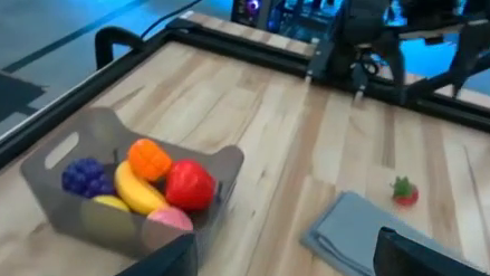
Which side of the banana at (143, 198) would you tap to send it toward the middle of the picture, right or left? left
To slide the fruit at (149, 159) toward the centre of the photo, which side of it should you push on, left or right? left
